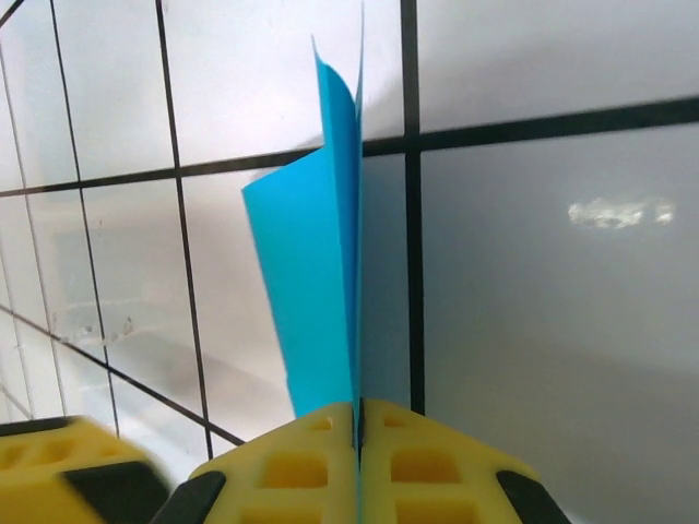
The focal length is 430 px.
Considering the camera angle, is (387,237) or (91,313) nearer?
(387,237)

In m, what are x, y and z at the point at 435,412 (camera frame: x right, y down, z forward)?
(0.020, 0.034, 0.101)

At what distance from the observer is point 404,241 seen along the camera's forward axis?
0.099 meters

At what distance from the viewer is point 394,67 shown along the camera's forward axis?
93 mm

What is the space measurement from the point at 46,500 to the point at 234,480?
8.0cm

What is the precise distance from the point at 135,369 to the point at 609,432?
20.6 cm

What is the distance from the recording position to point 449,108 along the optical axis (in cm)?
8.7

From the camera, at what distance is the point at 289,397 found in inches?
5.36

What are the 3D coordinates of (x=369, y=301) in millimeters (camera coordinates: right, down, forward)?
(5, 9, 108)

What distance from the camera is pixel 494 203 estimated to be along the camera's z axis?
8.4 cm

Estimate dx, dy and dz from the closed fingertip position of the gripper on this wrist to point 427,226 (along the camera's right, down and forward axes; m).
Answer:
(0.015, -0.043, 0.001)

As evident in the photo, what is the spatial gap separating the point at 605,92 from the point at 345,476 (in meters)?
0.073

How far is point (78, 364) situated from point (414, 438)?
0.899 feet

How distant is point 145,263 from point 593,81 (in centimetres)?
17.5

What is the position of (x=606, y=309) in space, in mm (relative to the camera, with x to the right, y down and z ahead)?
(45, 7, 74)

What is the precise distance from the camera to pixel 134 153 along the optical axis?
177 millimetres

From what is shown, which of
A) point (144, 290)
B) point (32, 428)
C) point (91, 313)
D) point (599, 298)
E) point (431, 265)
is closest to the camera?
point (599, 298)

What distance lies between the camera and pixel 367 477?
0.062 metres

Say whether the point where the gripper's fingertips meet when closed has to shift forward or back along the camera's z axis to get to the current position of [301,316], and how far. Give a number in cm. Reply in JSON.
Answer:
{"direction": "forward", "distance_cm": 3.0}

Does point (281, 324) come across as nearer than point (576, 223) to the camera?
No

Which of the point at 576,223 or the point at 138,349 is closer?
the point at 576,223

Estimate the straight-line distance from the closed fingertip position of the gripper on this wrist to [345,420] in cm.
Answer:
1.5

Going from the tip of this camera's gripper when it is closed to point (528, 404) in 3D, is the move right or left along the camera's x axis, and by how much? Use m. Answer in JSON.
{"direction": "right", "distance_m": 0.034}

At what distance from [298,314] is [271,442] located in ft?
0.177

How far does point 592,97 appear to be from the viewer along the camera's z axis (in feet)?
0.231

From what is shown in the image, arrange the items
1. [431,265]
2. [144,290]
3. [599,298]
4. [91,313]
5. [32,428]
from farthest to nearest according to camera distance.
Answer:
[91,313], [144,290], [32,428], [431,265], [599,298]

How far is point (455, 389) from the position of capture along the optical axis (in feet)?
0.317
